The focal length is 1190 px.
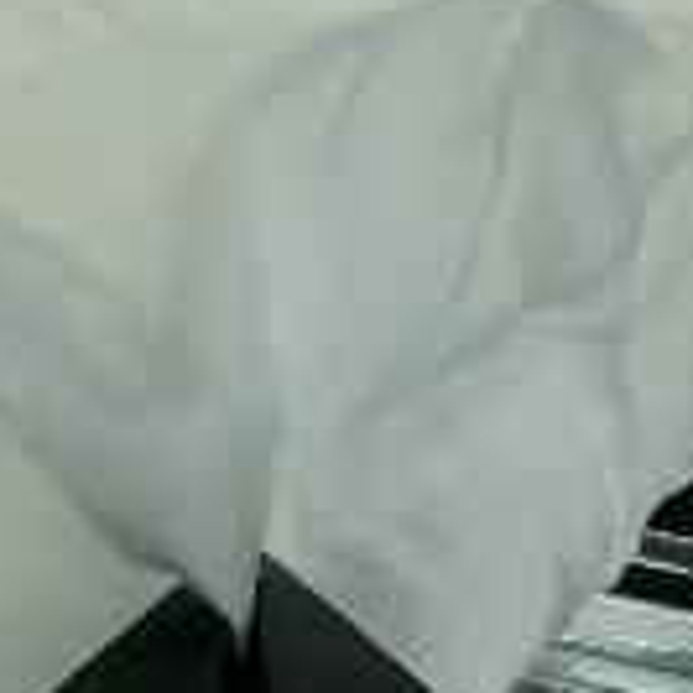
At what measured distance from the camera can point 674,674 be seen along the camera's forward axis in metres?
0.371

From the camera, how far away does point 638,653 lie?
37.1 cm

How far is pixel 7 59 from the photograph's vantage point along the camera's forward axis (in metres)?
0.341

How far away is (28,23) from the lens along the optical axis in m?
0.342

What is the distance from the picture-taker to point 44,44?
1.117 feet

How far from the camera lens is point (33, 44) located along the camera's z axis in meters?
0.341
